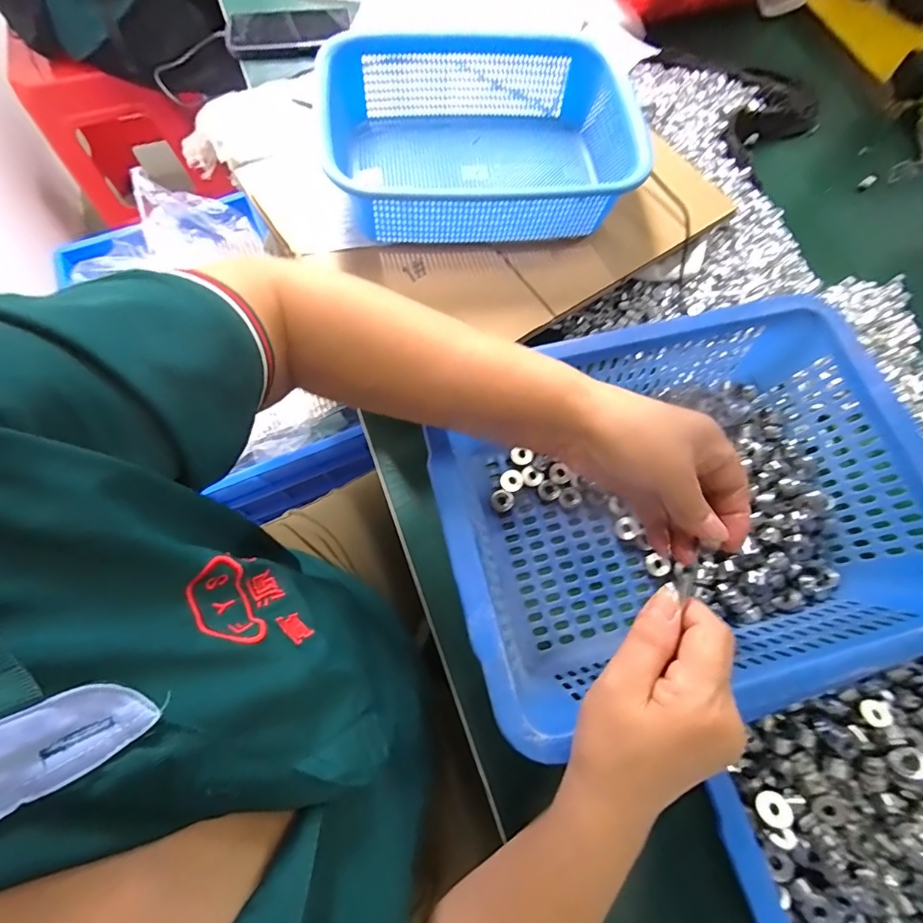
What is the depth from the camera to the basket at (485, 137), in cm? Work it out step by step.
Edge pixels: (318, 137), (650, 137)
Physical size across the line of sight ≈ 31.6 cm
Size in pixels = 650 - 318 = 332 px
Focal length ≈ 460 px
Depth = focal length × physical size / size in pixels = 460 × 31.6 / 332 = 43.8 cm
